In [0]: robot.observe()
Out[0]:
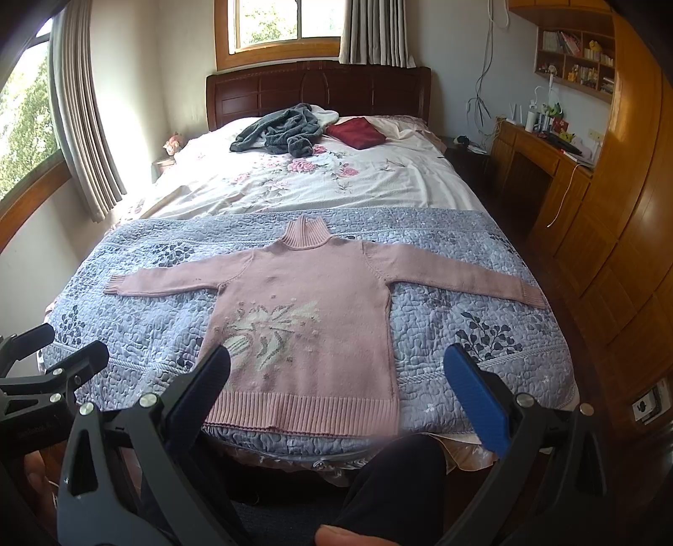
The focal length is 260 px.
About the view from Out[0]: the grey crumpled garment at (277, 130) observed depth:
1.39 metres
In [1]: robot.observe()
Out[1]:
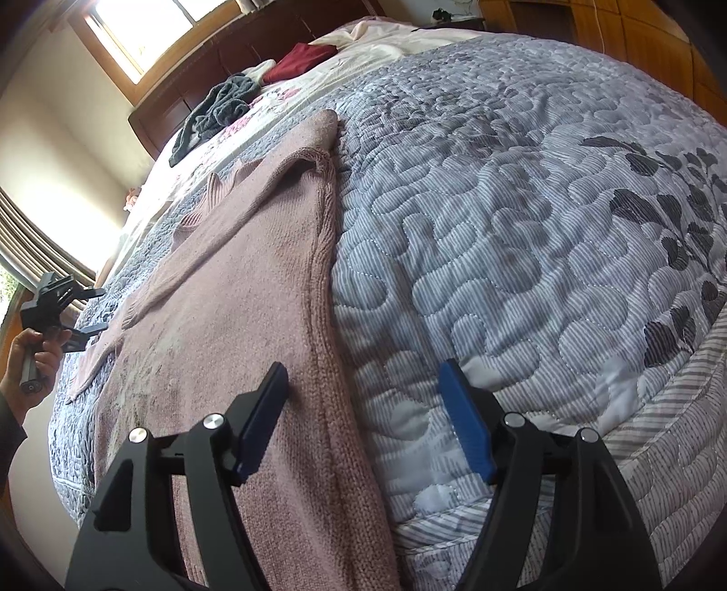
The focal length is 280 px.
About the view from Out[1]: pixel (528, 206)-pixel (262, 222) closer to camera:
pixel (528, 206)
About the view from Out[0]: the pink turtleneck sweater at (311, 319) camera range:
0.58 metres
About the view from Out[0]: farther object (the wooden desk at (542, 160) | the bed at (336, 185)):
the wooden desk
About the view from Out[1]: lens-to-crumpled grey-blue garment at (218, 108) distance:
0.84 metres
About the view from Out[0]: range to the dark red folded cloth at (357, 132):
1.44 metres
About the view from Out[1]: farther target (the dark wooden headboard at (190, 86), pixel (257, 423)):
the dark wooden headboard at (190, 86)
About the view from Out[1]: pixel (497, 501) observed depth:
0.05 metres
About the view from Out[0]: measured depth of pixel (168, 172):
1.27 metres
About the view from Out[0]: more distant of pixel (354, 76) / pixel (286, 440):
pixel (354, 76)
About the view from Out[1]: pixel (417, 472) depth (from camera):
0.09 metres
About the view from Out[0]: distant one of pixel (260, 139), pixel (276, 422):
pixel (260, 139)
